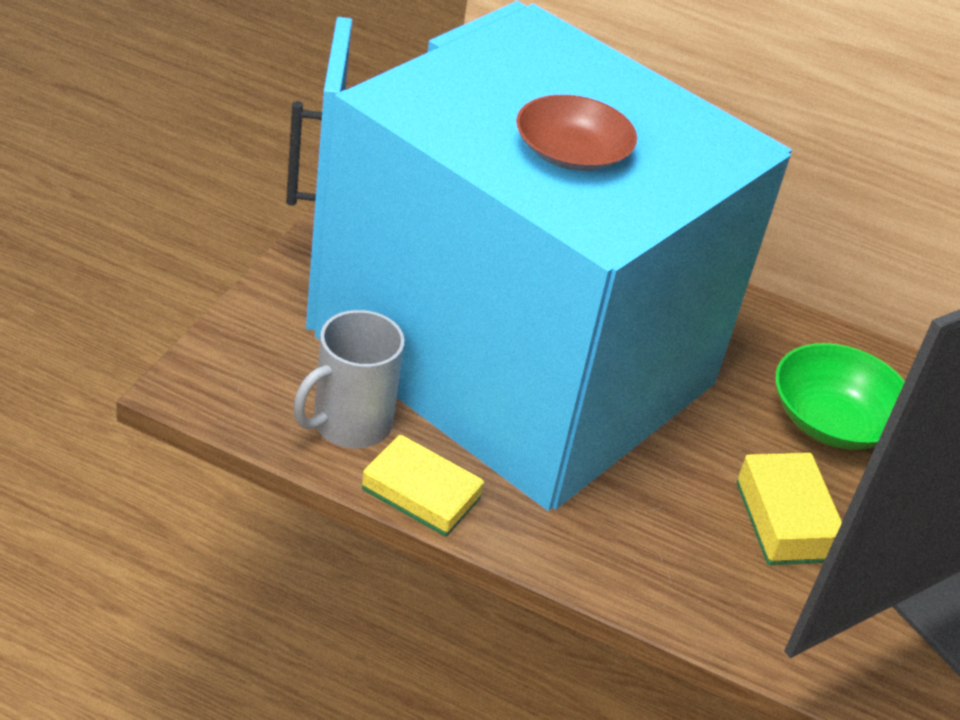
The camera sees point 434,99 at a depth of 1.35 metres.
Of the bowl at pixel 576,132 and point 17,316, the one in front from the camera's view is the bowl at pixel 576,132.
In camera coordinates, the mug at pixel 354,388 has a depth of 1.37 metres.
The estimated distance from the mug at pixel 354,388 to the bowl at pixel 576,132 is 0.30 metres.
The sponge at pixel 788,507 is at a depth of 1.39 metres.
Along the camera's viewing axis, point 688,165 is 1.33 metres out.
Measured from the camera, point 185,156 is 2.76 metres away.
From the viewpoint of this photo, point 540,407 is 1.34 metres away.
